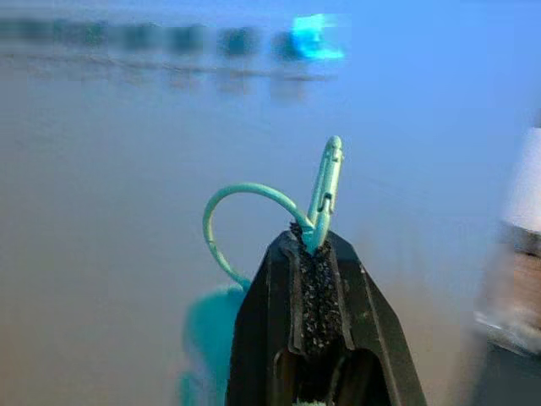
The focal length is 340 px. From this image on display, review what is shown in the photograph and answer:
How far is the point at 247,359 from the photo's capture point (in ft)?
0.209

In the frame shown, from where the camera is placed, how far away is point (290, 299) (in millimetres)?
73

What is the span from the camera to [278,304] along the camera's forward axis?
71mm

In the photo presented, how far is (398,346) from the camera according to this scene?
0.066 metres

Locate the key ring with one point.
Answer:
(254, 212)

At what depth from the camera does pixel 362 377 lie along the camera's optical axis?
0.065 meters

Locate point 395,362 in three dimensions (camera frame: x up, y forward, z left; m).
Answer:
(-0.030, 0.063, -0.023)

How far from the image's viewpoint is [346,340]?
0.065m

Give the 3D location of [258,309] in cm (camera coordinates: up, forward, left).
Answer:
(-2.3, 7.2, 0.3)

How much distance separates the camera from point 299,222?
0.091 m

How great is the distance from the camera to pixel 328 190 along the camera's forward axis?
93 millimetres
